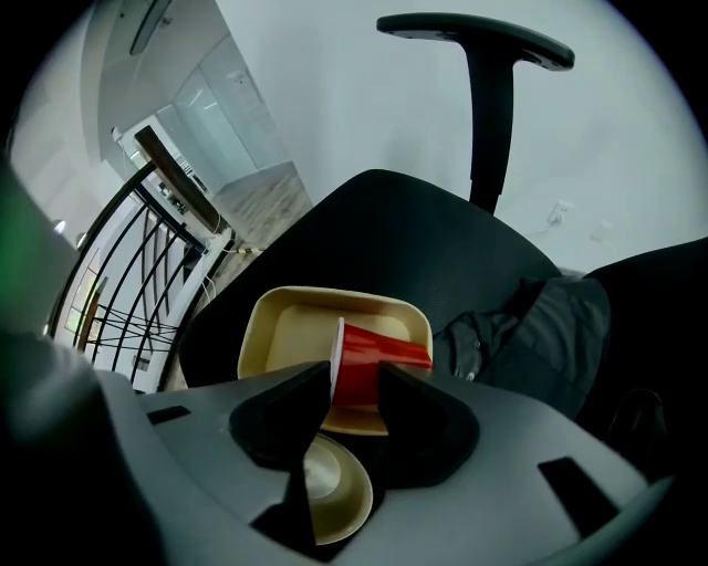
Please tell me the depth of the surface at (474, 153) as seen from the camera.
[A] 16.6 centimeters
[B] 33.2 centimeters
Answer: [A]
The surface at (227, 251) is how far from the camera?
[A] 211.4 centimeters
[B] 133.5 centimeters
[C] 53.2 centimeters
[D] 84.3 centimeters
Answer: [B]
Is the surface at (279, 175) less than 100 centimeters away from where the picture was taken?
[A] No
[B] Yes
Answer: [A]
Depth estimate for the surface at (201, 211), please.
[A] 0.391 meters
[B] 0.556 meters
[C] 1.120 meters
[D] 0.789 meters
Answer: [C]
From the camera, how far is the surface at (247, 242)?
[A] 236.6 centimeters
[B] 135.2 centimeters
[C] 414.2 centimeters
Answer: [B]
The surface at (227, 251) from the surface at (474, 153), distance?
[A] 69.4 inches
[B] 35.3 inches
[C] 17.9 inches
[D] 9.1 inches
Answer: [A]
